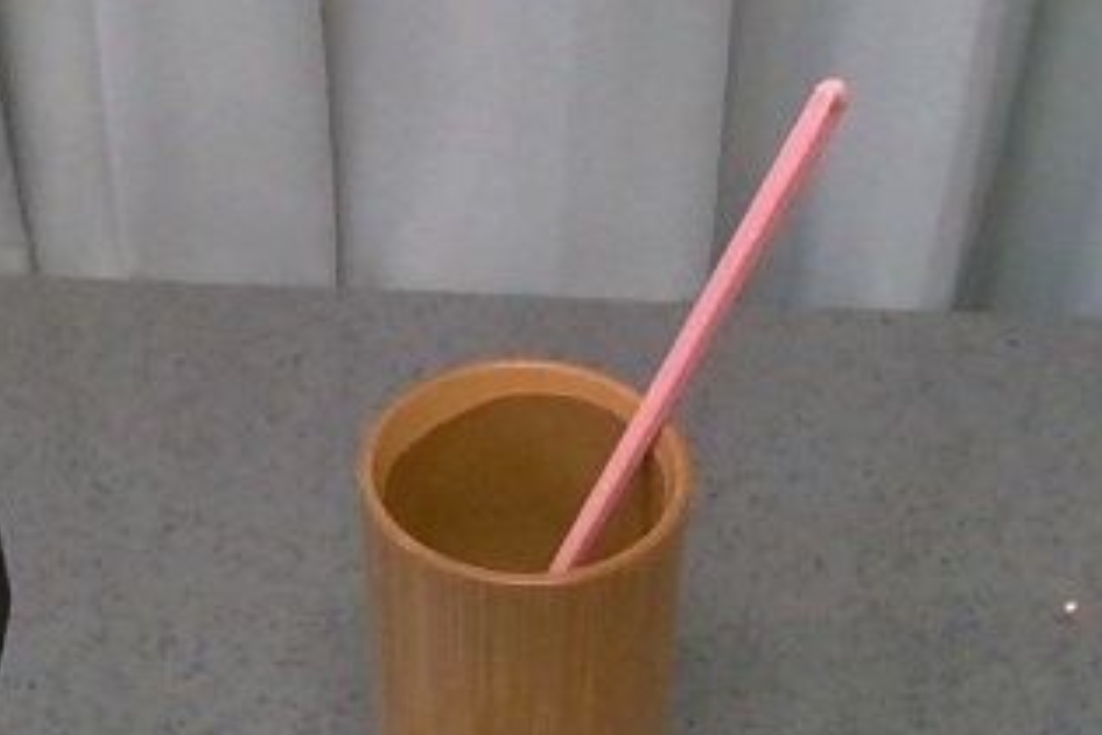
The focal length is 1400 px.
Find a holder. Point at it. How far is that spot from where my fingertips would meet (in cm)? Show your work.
Where the fingertips would meet: pixel (547, 544), depth ≈ 10.0 cm
Holder: pixel (526, 684), depth ≈ 32.8 cm
Ahead = object depth - fingertip depth = 32.8 - 10.0 = 22.8 cm
Right of the fingertips ≈ 1.3 cm
Down from the fingertips ≈ 8.4 cm
Distance = sqrt(ahead^2 + right^2 + down^2) = sqrt(22.8^2 + 1.3^2 + 8.4^2) = 24.3 cm
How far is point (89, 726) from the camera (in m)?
0.429
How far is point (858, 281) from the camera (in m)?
0.636
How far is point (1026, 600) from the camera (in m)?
0.476
